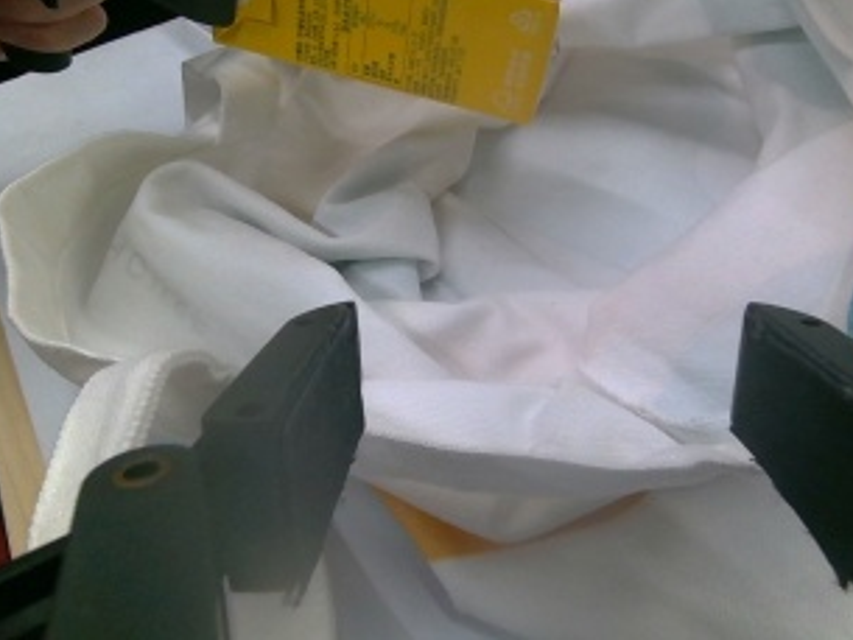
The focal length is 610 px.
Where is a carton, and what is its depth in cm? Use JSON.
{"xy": [406, 26], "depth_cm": 18.4}
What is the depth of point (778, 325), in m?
0.082
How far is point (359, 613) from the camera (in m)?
0.162
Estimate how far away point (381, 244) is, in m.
0.212
